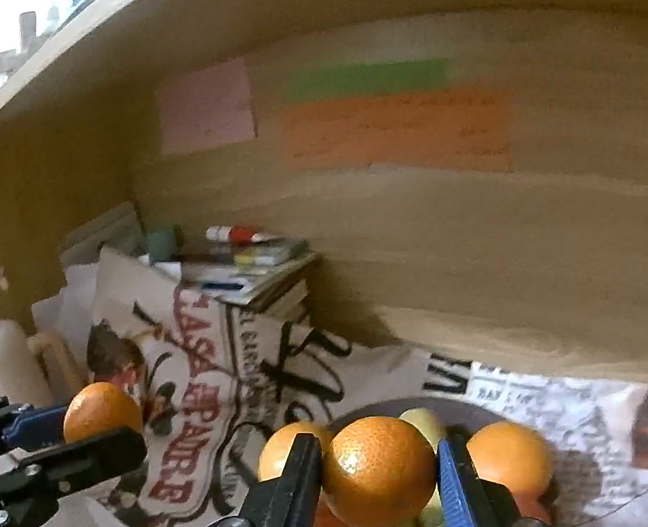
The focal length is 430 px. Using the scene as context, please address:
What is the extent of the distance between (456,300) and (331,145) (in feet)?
0.586

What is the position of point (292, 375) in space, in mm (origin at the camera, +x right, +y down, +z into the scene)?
(-30, 100, 376)

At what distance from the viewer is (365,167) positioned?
1.211 ft

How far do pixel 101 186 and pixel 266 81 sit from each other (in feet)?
0.877

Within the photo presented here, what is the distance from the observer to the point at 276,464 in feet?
0.766

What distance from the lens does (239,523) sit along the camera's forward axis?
74 mm

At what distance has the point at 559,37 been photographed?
244 mm

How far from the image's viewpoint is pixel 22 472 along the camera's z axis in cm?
11.0

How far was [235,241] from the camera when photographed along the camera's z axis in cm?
44.8

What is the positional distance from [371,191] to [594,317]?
0.220 meters

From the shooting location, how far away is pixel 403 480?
0.099m

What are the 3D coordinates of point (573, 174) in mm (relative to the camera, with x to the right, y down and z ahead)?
(181, -74, 278)

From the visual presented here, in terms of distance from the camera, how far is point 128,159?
0.525 metres

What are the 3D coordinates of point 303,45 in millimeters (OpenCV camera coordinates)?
(-23, -197, 351)

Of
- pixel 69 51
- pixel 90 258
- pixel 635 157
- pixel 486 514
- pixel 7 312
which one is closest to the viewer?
pixel 486 514

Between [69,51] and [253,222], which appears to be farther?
[253,222]

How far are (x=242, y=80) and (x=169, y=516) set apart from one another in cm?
39.4

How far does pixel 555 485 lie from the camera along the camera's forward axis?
22.8cm

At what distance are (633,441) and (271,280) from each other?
34.5 centimetres

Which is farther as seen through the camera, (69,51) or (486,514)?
(69,51)

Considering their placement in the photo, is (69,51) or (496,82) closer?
(69,51)

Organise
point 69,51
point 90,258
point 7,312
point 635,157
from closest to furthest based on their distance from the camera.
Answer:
point 69,51 → point 635,157 → point 7,312 → point 90,258

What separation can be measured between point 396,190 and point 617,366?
0.818ft
